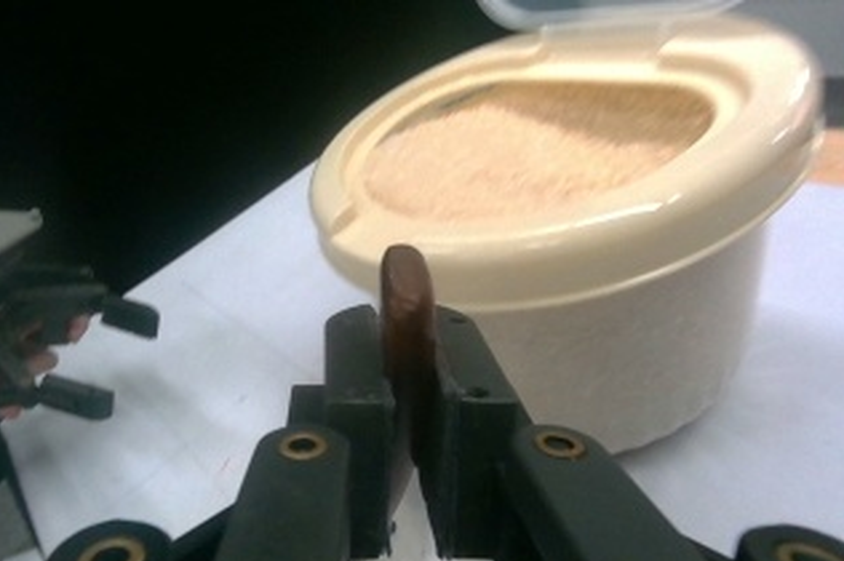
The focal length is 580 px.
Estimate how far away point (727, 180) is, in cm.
17.8
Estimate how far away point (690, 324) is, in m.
0.214
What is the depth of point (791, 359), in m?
0.283
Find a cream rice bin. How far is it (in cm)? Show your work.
Position in the image: (583, 161)
Edge pixels: (445, 62), (753, 297)
Size in pixels = √((753 - 445)² + (297 - 62)²) = 387 px
Actual size ≈ 18.8 cm
Distance = focal length × actual size / size in pixels = 580 × 18.8 / 387 = 28.2 cm
